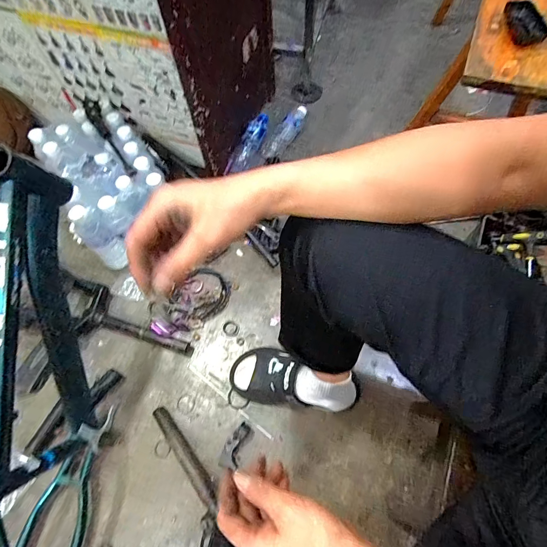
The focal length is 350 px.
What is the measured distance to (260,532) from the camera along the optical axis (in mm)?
327

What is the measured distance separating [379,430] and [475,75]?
704mm

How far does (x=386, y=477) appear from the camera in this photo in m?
0.693

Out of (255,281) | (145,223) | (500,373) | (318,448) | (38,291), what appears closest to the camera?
(145,223)

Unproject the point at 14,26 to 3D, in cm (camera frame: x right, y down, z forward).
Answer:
(-60.3, -57.5, 80.7)

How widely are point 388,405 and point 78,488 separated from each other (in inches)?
26.13

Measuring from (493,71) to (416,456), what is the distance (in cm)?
73.2

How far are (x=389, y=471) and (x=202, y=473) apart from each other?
37.3 centimetres

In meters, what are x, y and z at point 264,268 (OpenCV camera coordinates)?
(-0.023, -0.012, 0.903)

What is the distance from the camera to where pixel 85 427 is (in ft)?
2.216

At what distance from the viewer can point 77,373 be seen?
2.115 ft

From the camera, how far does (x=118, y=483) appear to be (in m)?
0.712

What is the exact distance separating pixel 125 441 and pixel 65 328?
0.298m

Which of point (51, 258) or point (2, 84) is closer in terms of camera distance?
point (51, 258)

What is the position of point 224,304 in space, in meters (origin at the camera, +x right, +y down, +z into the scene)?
(-0.122, 0.076, 0.866)

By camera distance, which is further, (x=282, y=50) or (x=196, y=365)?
(x=282, y=50)

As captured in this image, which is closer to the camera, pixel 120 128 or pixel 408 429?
pixel 408 429

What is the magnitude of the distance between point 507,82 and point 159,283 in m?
0.693

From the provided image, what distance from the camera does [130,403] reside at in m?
0.789

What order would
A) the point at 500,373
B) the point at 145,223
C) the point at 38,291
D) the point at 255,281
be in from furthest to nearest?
the point at 255,281
the point at 38,291
the point at 500,373
the point at 145,223

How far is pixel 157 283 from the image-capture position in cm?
30.0

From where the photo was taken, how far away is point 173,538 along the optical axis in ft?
2.168

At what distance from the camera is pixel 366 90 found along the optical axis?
1243mm
